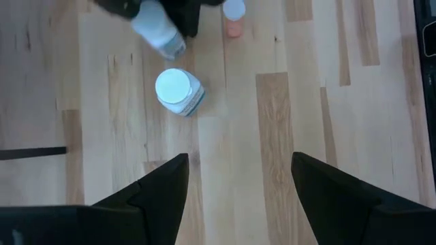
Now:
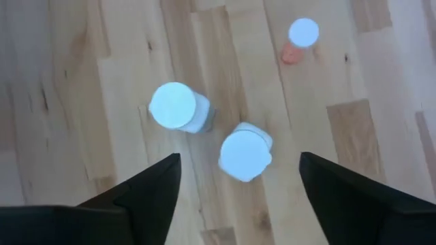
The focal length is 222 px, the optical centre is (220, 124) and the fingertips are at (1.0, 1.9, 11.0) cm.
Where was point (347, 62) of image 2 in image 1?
[275, 42]
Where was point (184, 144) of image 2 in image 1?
[140, 92]
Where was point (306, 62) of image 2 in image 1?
[245, 37]
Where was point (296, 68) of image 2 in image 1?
[237, 41]
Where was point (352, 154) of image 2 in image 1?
[270, 113]
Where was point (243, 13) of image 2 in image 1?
out of view
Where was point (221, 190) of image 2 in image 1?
[164, 130]
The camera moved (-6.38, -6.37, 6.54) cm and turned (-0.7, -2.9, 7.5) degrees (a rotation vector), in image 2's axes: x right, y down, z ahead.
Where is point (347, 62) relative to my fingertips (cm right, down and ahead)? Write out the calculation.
Match in image 1: (275, 42)
Lens distortion: small
With the camera's turn undone = (275, 42) rotated by (0.7, 2.9, -7.5) degrees = (276, 30)
Parallax in x = 276 - 347 = -71 px
Pixels from centre = 276 - 220 = 56 px
Depth = (focal length × move right - pixels from centre × move ahead) / parallax = (222 × (-6.38) - 56 × 6.54) / (-71) = (-1416.36 - 366.24) / (-71) = -1782.6 / (-71) = 25.1 cm
Right of the camera ≈ 14.5 cm
Down from the camera ≈ -7.1 cm
Offset = (right, down, depth) - fingertips = (14.5, -7.1, 25.1) - (1.0, 1.9, 11.0) = (13.5, -9.0, 14.1) cm
Between the fingers? no
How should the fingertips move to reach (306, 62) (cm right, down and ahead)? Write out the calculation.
Match in image 1: (245, 37)
Lens distortion: small
With the camera's turn undone = (245, 37) rotated by (0.7, 2.9, -7.5) degrees = (245, 30)
Parallax in x = 245 - 306 = -61 px
Pixels from centre = 245 - 220 = 25 px
Depth = (focal length × move right - pixels from centre × move ahead) / parallax = (222 × (-6.38) - 25 × 6.54) / (-61) = (-1416.36 - 163.5) / (-61) = -1579.86 / (-61) = 25.9 cm
Right of the camera ≈ 10.2 cm
Down from the camera ≈ -7.4 cm
Offset = (right, down, depth) - fingertips = (10.2, -7.4, 25.9) - (1.0, 1.9, 11.0) = (9.2, -9.3, 14.9) cm
Between the fingers? no
